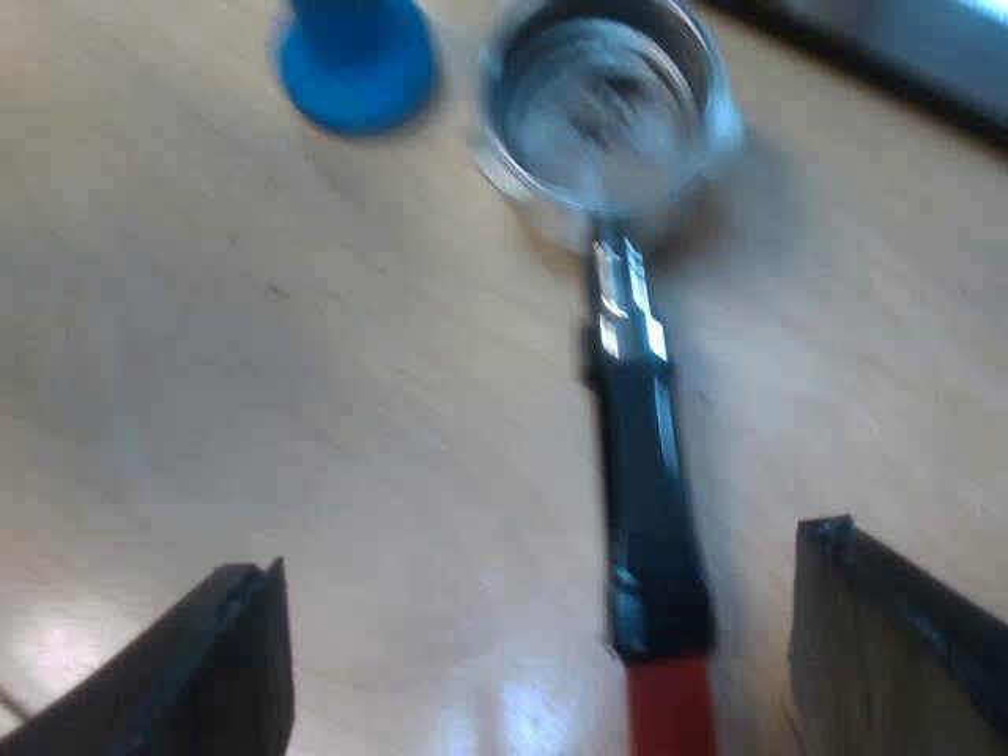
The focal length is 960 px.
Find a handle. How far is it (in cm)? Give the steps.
Location: (659, 599)
Edges: (612, 225), (666, 656)
Size in pixels = sqrt((666 - 612)**2 + (656 - 225)**2) = 434 px
Actual size ~ 10.5 cm
Distance = focal length * actual size / size in pixels = 960 * 10.5 / 434 = 23.2 cm
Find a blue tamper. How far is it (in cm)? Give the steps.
Location: (358, 71)
Edges: (279, 67), (435, 67)
Size in pixels = 435 - 279 = 156 px
Actual size ~ 4.7 cm
Distance = focal length * actual size / size in pixels = 960 * 4.7 / 156 = 28.9 cm
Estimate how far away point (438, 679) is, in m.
0.254
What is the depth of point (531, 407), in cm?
27.5
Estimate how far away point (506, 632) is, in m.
0.257
